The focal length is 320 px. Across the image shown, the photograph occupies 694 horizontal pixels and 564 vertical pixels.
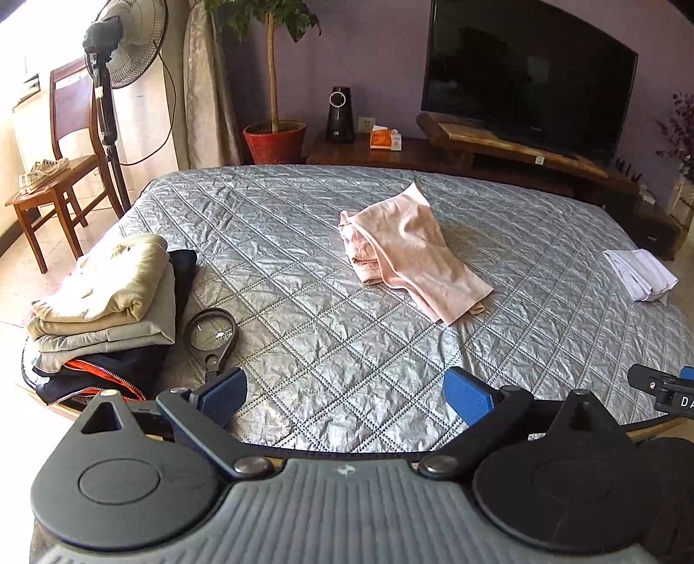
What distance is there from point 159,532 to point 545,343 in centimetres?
44.1

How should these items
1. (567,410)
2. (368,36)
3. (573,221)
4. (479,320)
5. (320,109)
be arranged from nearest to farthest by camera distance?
(567,410) → (479,320) → (573,221) → (368,36) → (320,109)

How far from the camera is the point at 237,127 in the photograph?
1191 millimetres

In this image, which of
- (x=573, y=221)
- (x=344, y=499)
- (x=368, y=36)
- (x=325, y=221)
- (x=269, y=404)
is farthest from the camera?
(x=368, y=36)

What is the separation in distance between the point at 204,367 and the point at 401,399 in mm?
212

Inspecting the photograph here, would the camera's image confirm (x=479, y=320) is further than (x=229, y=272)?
No

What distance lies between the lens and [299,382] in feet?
1.057

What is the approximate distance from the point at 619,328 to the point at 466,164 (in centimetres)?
92.5

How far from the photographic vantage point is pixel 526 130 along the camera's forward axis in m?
1.125

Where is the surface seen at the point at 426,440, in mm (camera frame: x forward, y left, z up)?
(278, -77, -137)

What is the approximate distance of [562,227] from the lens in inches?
23.55

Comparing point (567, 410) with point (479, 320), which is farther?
point (479, 320)

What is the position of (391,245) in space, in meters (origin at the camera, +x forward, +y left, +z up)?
(0.425, -0.061, 0.065)

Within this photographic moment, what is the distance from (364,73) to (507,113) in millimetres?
677

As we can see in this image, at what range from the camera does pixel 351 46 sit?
1157 millimetres

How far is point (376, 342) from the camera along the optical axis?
36.4cm

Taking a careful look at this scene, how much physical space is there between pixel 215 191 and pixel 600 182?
154.7 cm

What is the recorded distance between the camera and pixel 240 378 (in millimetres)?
128

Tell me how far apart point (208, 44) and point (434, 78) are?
2.920 ft

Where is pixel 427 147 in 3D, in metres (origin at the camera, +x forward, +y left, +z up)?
(1.303, -0.370, 0.658)

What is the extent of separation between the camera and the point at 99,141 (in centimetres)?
100.1

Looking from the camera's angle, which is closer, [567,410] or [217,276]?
[567,410]

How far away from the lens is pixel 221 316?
37.6 centimetres
